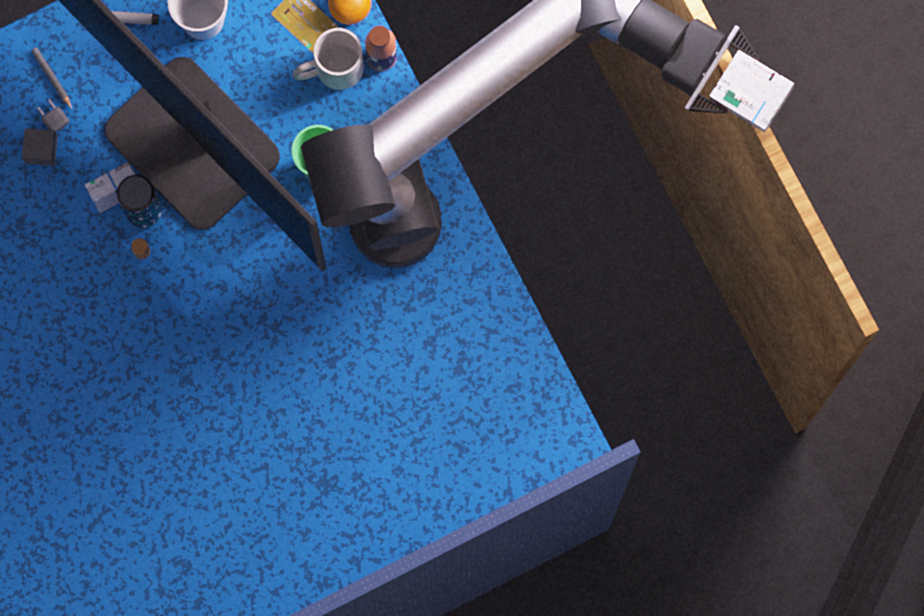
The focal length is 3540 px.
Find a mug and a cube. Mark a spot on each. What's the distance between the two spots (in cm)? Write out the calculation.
Mug: pixel (335, 60), depth ~ 513.1 cm
Cube: pixel (39, 146), depth ~ 506.9 cm
Difference across the image ~ 44.1 cm
Depth difference = 513.1 - 506.9 = 6.2 cm
Distance = sqrt(difference across the image**2 + depth difference**2) = sqrt(44.1**2 + 6.2**2) = 44.5 cm
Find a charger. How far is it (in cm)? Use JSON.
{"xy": [54, 118], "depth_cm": 510.6}
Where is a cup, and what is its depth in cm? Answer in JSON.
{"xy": [199, 16], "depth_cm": 514.1}
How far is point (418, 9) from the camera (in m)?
5.945
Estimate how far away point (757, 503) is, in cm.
580.8
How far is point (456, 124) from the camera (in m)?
4.729
